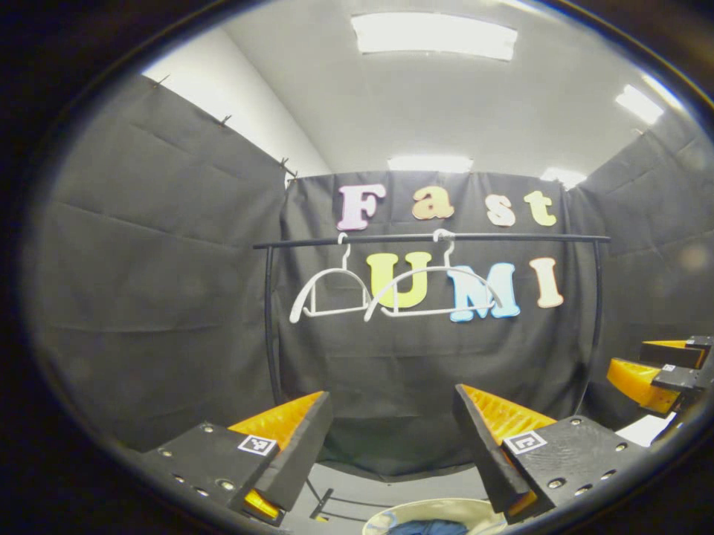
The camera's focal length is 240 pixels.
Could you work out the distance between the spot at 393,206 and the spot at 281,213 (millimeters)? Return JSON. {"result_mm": 732}
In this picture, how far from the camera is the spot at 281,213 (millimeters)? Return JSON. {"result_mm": 1498}
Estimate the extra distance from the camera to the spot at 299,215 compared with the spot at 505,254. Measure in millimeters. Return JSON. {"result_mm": 440}
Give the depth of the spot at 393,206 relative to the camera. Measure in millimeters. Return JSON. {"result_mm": 1367}
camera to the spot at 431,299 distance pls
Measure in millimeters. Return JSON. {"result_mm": 1152}
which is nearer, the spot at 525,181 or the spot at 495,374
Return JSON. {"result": "spot at 495,374"}
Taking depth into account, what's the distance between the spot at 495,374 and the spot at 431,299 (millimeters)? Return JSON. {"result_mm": 569}
